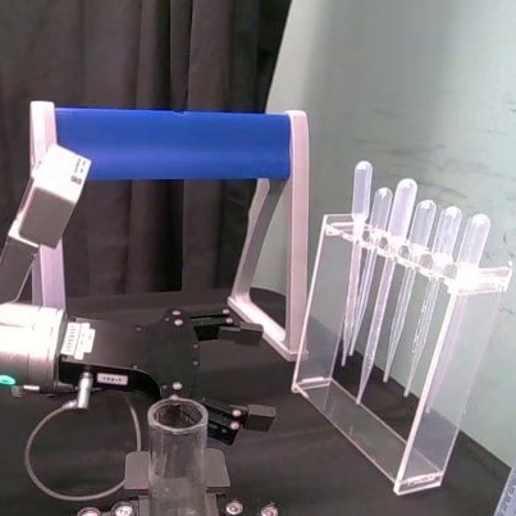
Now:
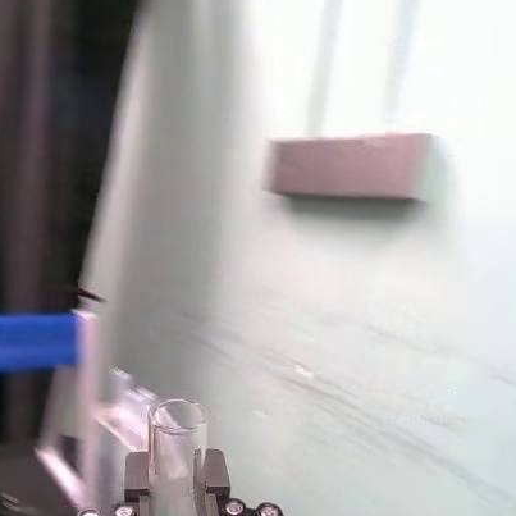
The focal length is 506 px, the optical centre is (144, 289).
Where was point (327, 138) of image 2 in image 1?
out of view
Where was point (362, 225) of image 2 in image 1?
out of view
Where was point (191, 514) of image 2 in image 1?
moved
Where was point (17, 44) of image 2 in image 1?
out of view
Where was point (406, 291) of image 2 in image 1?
out of view
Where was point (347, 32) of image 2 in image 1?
out of view
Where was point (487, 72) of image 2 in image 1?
out of view
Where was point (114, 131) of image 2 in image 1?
out of view
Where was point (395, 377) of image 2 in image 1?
out of view
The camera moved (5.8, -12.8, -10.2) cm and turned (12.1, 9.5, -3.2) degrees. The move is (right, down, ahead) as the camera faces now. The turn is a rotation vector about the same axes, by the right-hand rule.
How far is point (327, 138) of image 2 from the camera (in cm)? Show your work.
Same point in image 1: out of view, so can't triangulate
Depth by eye ≈ 90.5 cm
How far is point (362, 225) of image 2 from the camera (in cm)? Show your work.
Same point in image 1: out of view, so can't triangulate
Depth by eye ≈ 84.6 cm
